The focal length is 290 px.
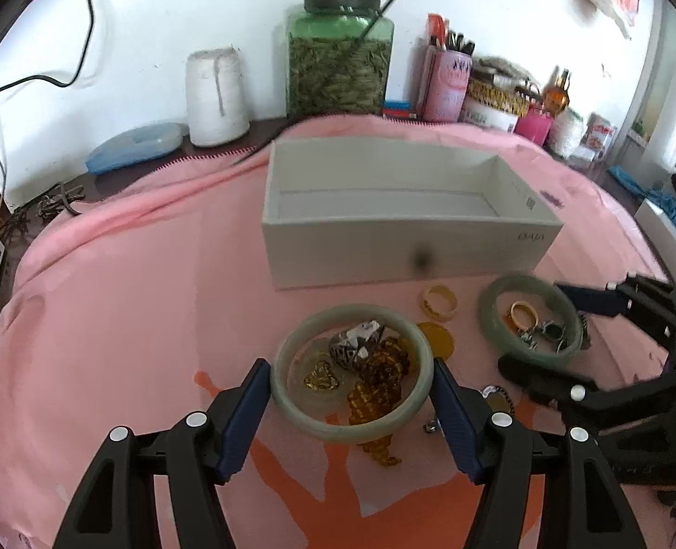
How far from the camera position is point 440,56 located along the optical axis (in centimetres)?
27.7

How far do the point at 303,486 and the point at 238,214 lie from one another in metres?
0.175

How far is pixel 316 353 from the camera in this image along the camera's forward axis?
13.1 cm

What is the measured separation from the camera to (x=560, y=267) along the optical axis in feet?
0.601

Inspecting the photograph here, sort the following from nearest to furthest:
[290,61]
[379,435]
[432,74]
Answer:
1. [379,435]
2. [290,61]
3. [432,74]

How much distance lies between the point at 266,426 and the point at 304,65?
327 mm

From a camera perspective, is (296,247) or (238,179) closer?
(296,247)

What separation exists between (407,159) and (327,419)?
182mm

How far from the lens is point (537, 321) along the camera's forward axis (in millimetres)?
147

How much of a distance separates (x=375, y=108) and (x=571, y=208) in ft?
0.860

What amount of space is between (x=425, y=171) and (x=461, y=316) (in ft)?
0.397

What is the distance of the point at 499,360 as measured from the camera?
0.127 meters

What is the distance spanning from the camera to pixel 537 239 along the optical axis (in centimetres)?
15.2

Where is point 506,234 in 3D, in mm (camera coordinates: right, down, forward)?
(96, -24, 143)

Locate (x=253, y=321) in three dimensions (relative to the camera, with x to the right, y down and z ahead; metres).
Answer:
(-0.044, 0.024, 0.143)

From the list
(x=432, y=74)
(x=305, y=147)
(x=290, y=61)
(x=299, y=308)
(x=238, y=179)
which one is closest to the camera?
(x=299, y=308)

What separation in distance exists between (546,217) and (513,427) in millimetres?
161

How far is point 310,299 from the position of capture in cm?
15.3

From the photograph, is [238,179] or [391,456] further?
[238,179]

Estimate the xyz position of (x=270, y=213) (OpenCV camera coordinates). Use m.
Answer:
(-0.034, -0.030, 0.138)

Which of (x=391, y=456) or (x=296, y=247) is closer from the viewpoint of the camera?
(x=391, y=456)

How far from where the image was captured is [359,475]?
97mm

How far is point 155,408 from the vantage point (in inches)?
4.24
